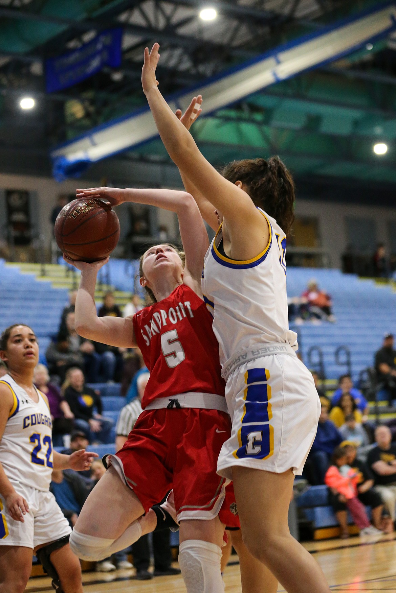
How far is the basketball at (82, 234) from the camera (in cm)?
328.7
